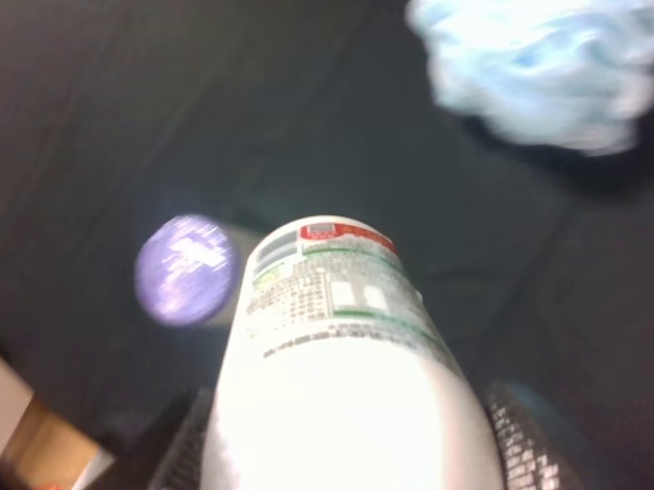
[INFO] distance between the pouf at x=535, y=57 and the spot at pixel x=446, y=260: 6 inches
